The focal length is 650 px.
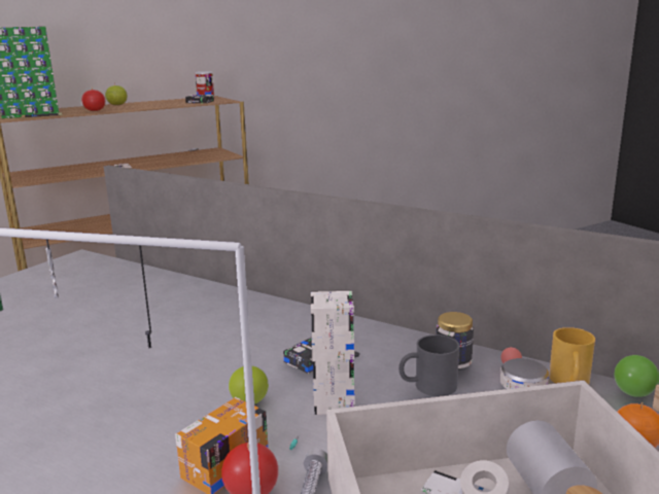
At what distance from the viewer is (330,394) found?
1.118 metres

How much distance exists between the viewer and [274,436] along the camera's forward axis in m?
1.073

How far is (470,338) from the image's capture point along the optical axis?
1248mm

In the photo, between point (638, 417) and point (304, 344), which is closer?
point (638, 417)

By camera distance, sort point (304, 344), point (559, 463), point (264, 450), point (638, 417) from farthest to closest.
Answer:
point (304, 344) → point (638, 417) → point (264, 450) → point (559, 463)

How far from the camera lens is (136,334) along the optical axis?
1437mm

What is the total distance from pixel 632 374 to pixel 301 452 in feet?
1.947

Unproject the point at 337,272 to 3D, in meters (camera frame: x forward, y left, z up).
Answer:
(1.667, -0.020, -0.065)

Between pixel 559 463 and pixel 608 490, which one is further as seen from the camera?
pixel 608 490

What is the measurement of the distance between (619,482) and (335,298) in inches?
19.72

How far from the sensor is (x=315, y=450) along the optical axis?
976 mm

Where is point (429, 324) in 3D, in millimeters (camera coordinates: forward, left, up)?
(1564, -243, -188)

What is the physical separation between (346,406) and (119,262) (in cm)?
101.3

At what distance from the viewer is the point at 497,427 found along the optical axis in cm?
98.2

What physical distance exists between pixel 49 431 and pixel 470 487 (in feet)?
2.309

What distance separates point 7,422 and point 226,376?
38.7 cm

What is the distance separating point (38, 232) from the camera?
2.266 ft

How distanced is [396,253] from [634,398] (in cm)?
60.9

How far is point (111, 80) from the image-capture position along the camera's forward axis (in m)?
2.749

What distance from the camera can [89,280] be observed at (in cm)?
175.3

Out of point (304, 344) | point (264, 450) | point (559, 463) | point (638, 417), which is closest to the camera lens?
point (559, 463)

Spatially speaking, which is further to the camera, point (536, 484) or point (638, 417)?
point (638, 417)

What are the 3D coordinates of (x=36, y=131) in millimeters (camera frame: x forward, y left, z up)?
(2653, 1200, 475)
